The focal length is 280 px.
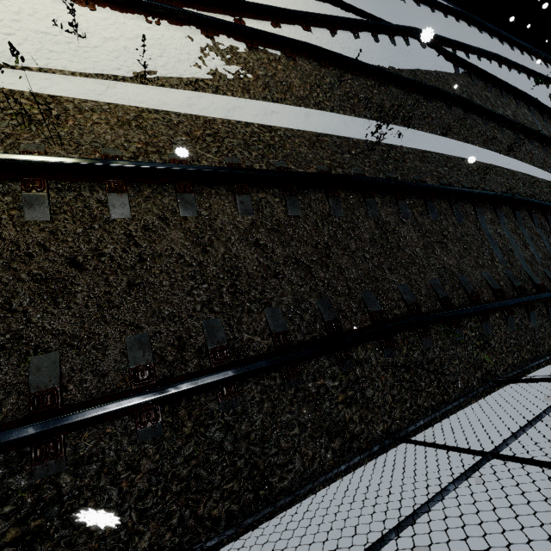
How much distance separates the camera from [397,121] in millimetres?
5684

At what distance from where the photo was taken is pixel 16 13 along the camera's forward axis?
2.98m

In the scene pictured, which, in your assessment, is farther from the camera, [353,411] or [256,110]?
[256,110]

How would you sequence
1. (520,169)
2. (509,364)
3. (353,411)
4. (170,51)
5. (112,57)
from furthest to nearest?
(520,169) → (509,364) → (170,51) → (112,57) → (353,411)

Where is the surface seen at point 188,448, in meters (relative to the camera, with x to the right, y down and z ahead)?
(-0.68, 1.34, 2.14)

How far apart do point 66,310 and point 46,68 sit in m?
2.81

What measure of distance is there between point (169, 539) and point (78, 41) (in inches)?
198

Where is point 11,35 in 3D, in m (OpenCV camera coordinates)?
(-2.79, -2.53, 2.91)

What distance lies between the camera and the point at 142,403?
6.40ft

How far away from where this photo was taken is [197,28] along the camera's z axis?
4.04 meters

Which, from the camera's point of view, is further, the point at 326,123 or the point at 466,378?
the point at 326,123

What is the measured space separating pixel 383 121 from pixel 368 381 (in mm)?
4478

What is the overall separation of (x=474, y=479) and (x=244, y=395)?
9.82 feet

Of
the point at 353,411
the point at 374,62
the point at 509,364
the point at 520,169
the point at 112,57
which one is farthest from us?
the point at 520,169

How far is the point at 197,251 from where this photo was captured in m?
2.79

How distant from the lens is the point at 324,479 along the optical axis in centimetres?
248

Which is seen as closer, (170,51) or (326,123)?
(170,51)

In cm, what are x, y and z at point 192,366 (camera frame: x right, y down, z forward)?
(-71, 78, 236)

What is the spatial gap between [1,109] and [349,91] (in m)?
5.16

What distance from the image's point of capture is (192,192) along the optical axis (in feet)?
9.73

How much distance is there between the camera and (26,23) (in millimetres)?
3010

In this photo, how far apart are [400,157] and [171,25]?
4.20 meters

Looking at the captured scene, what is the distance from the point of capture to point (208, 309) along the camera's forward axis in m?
2.61
